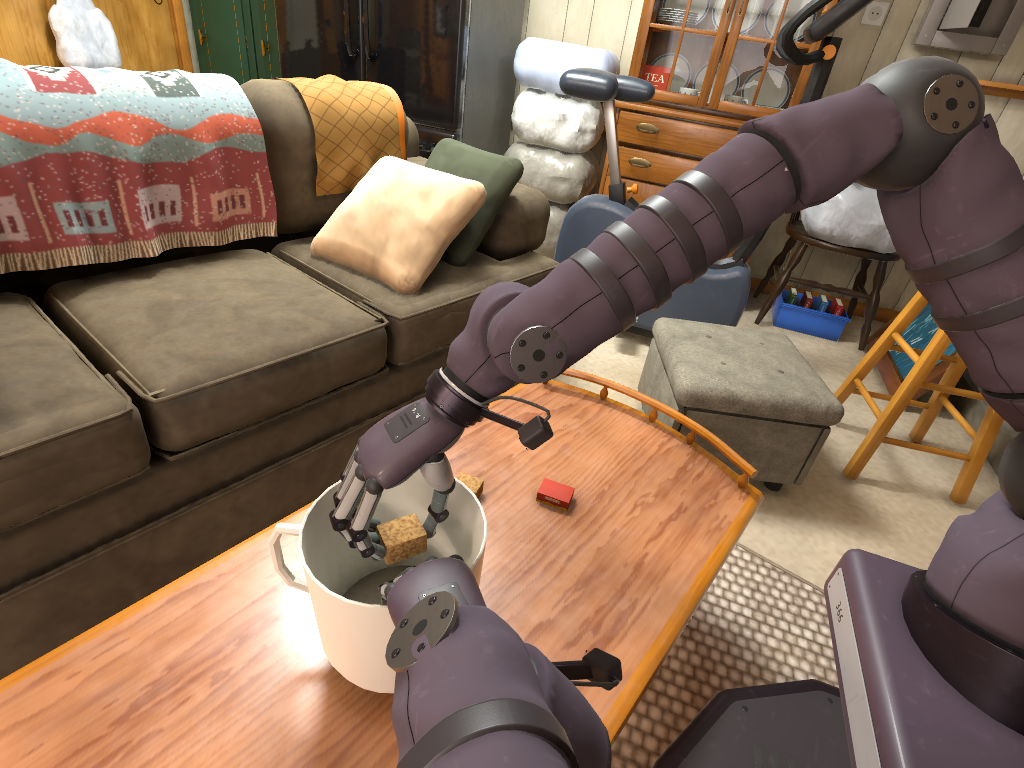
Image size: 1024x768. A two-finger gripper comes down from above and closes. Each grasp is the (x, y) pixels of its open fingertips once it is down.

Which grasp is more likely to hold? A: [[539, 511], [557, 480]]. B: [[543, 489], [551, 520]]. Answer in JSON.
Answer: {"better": "A", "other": "finger_hits_object"}

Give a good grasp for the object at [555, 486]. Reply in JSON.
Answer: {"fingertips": [[528, 493], [576, 510]]}

